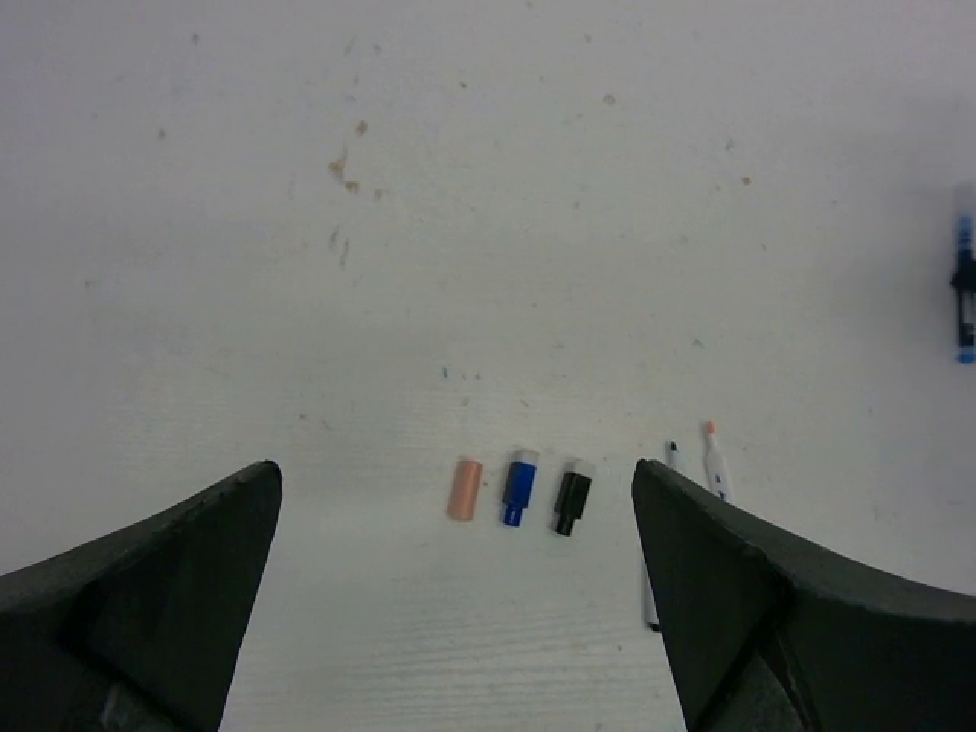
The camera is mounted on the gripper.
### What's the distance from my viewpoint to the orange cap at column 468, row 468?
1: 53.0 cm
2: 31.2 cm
2

